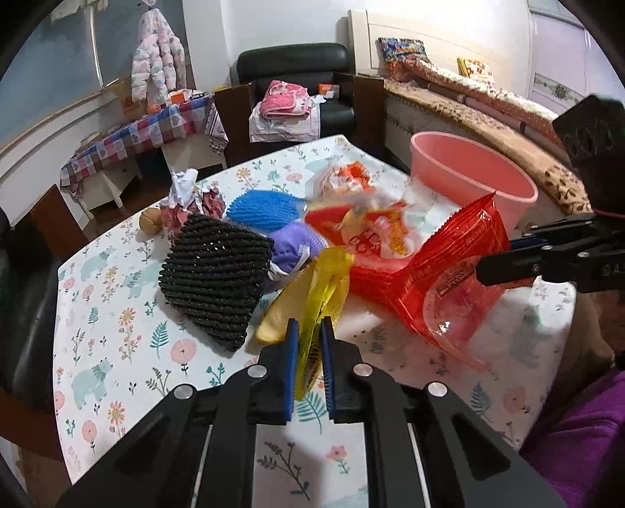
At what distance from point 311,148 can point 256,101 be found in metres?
1.220

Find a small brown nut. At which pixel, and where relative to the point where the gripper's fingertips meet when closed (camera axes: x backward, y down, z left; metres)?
(150, 221), offset (-0.107, -0.087, 0.189)

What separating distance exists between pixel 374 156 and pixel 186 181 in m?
1.355

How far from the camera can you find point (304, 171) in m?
0.321

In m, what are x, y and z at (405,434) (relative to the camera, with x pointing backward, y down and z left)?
(-0.049, 0.045, -0.025)

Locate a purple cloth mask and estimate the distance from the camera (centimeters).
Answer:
[291,250], 17.5 centimeters

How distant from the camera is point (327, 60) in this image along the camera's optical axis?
1.240 m

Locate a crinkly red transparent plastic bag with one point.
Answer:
(457, 266)

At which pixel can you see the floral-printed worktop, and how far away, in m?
(117, 332), 0.165 m

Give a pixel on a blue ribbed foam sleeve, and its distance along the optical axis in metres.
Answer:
(262, 207), 0.246 metres

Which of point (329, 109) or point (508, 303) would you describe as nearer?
point (508, 303)

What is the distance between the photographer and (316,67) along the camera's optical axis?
126.0cm

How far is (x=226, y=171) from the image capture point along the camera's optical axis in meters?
0.318

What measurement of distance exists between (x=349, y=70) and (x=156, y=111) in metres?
1.349

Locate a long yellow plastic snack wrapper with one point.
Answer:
(324, 285)

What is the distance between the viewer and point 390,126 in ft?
3.802

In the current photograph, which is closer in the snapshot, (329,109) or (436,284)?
(436,284)

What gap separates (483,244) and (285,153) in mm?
314

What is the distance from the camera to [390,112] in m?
1.095

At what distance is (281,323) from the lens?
153 mm

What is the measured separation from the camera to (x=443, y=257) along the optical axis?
12.1cm

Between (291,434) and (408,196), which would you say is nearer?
(291,434)

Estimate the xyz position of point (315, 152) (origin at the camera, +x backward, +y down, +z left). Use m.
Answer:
(-0.356, -0.180, -0.008)
